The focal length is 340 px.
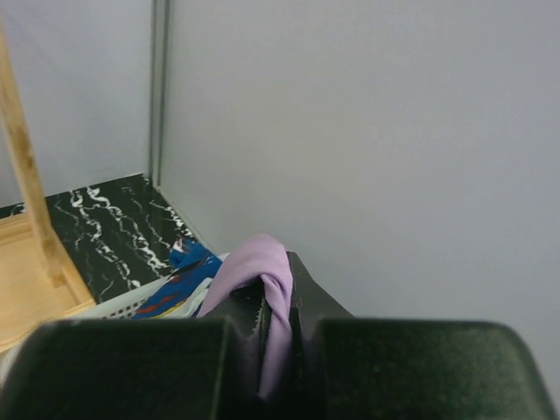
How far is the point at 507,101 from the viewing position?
29.9cm

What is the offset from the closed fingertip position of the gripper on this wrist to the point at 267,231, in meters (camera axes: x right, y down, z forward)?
(-0.026, 0.011, 0.444)

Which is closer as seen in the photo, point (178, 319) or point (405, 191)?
point (178, 319)

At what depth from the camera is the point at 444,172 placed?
1.173ft

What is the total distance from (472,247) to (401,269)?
94mm

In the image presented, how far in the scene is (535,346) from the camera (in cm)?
34.4

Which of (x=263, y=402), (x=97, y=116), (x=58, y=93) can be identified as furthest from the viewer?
(x=97, y=116)

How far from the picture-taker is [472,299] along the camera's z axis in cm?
37.7

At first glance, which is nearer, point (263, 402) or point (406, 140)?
point (263, 402)

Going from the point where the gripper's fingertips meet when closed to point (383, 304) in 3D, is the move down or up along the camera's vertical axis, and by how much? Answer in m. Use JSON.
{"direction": "down", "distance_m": 0.105}

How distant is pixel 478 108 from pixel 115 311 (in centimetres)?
49.2

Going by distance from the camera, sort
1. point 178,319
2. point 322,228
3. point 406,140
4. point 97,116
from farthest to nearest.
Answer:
point 97,116 > point 322,228 > point 406,140 > point 178,319

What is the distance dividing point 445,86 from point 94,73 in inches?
22.48

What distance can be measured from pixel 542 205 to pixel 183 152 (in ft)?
2.004

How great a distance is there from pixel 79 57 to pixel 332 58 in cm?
43.6

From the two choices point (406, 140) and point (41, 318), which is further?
point (41, 318)

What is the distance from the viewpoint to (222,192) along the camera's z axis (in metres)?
0.652

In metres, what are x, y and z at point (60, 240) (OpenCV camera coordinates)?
(-0.412, 0.049, 0.628)

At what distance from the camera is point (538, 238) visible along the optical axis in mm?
315

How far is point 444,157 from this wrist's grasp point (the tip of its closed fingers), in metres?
0.276

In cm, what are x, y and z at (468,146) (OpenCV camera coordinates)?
(18.1, -6.6, 33.3)

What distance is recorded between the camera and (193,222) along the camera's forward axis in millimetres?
747

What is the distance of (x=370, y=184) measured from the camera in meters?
0.423

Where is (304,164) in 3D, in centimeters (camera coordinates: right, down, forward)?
(3.1, -6.9, 48.8)

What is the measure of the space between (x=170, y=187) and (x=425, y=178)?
59.8 cm

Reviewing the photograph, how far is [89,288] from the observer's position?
22.72 inches

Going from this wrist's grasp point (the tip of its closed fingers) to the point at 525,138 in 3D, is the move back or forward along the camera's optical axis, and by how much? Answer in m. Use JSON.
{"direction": "forward", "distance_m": 0.149}
